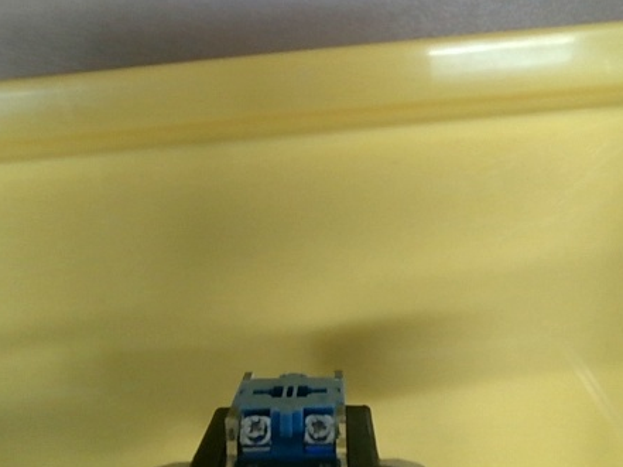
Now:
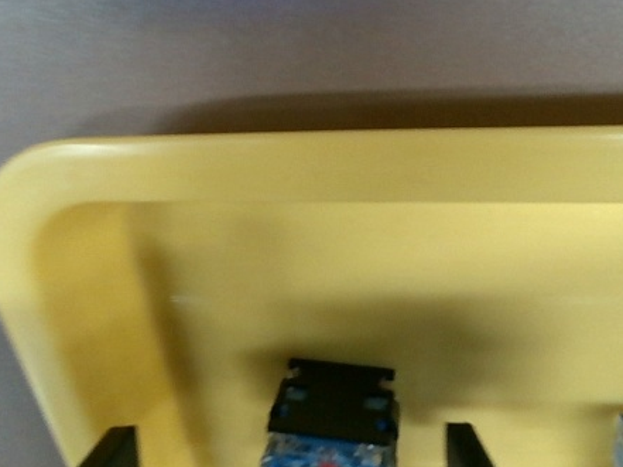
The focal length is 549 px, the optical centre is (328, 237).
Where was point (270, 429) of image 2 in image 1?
moved
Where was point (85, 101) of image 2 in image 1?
out of view
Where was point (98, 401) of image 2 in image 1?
out of view
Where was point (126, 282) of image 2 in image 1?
out of view
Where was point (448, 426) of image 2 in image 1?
on the gripper
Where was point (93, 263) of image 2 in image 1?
out of view
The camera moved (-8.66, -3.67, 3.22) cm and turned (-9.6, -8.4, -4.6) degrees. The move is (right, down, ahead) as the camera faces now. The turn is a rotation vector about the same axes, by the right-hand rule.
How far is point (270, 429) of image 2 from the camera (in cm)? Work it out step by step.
In image 1: it moved, so can't triangulate
Depth ~ 15.0 cm
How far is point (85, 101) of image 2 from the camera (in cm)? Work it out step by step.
In image 1: out of view, so can't triangulate
Depth ~ 13.6 cm
